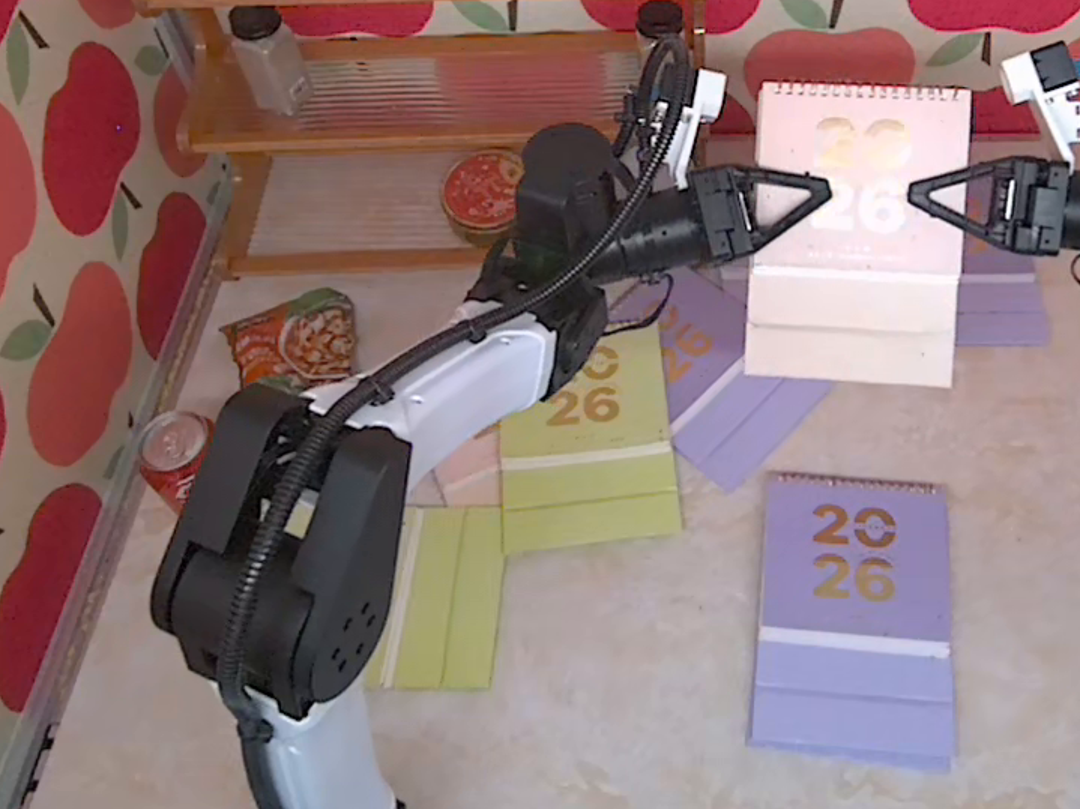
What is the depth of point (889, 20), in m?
1.159
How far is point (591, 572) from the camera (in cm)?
91.9
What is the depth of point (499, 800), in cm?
81.3
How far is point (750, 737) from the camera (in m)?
0.822
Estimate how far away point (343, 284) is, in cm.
110.5
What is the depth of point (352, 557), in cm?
49.0
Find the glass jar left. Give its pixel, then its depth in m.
(269, 50), 0.984 m
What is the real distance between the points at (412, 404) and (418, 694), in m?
0.406
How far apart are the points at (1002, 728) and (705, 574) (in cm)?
25.8
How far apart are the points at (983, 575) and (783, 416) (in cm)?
22.0
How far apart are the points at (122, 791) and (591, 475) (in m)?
0.418
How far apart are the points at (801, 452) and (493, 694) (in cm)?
33.0
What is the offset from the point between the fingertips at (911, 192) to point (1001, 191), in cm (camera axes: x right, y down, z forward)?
5.8, 0.0, -2.5
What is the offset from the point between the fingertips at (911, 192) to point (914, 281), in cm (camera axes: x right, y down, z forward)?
0.2, 6.4, -0.3
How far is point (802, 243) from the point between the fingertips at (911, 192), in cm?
8.7
